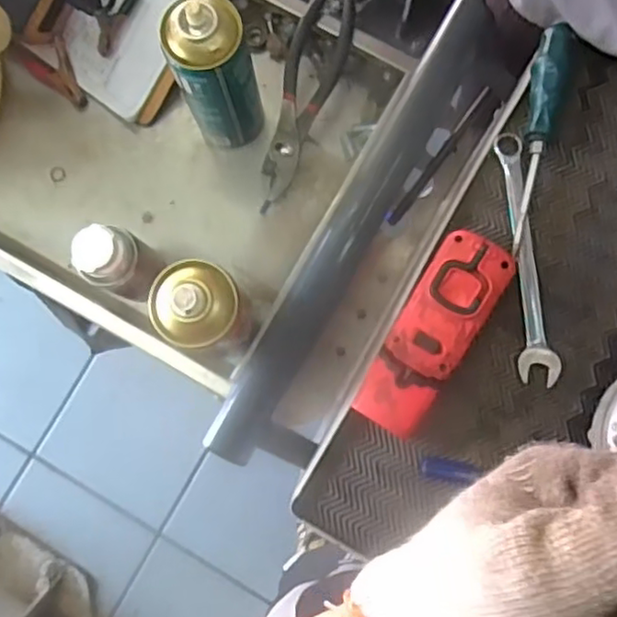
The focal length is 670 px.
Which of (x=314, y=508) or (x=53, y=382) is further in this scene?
(x=53, y=382)

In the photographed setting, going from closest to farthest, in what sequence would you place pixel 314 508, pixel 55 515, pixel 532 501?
pixel 532 501
pixel 314 508
pixel 55 515

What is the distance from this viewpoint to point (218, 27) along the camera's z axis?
489 millimetres

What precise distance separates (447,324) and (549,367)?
93mm

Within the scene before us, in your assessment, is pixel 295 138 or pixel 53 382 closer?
pixel 295 138

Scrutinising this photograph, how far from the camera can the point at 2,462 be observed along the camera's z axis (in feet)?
4.430

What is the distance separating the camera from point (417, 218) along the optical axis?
2.085 ft

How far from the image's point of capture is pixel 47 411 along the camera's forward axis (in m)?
1.386

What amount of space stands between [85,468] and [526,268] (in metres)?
1.089

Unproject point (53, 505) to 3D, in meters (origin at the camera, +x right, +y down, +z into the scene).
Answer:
(-0.503, 0.389, 1.330)

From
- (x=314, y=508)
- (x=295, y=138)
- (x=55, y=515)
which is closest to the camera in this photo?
(x=314, y=508)

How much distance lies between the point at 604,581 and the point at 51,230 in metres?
0.571

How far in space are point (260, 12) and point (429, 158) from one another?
0.721ft

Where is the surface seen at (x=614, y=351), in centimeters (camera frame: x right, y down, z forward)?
(24.1, 3.4, 52.7)

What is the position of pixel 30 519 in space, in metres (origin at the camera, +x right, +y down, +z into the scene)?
(-0.541, 0.410, 1.312)

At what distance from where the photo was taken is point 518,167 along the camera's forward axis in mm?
536

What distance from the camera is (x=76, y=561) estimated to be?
4.394 feet

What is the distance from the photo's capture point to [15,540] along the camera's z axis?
1.328 meters

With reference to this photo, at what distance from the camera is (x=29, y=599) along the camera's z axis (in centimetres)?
123.2

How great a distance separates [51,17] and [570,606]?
0.624 meters

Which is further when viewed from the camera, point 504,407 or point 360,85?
point 360,85

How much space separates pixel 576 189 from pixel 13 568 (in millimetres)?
1230

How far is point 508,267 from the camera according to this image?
1.650ft
